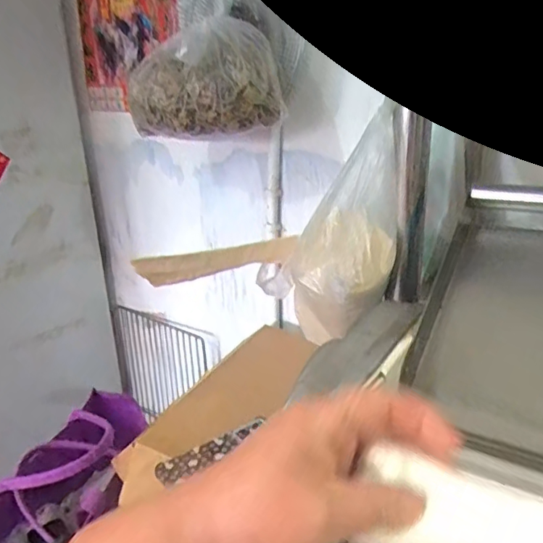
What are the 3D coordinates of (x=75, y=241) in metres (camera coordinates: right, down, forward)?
(-0.421, -0.064, 1.168)

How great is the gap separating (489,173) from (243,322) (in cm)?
58.9

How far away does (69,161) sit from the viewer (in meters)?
1.098

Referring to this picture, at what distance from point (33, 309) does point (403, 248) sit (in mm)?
867

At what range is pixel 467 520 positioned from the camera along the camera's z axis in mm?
251

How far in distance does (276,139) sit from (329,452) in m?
0.736

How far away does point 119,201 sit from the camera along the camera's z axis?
125.0cm

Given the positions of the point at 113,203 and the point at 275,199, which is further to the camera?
the point at 113,203

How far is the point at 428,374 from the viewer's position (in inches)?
17.81

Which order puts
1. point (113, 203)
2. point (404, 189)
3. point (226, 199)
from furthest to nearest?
point (113, 203) > point (226, 199) > point (404, 189)

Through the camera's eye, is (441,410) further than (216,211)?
No

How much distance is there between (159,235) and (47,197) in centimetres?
25.0

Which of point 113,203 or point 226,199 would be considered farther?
point 113,203

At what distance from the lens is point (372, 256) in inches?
19.52

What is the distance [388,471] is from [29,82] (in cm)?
97.2

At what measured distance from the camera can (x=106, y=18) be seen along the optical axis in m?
1.052

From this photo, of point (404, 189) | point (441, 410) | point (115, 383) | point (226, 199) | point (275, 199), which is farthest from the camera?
point (115, 383)

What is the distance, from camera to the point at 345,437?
0.259 metres

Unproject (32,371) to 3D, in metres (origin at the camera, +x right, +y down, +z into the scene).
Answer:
(-0.528, 0.221, 1.197)

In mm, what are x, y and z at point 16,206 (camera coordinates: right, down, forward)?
(-483, -123, 1027)

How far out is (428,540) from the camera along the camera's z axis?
256mm

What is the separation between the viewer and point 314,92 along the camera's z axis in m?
0.882

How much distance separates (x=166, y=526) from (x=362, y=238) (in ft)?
1.045
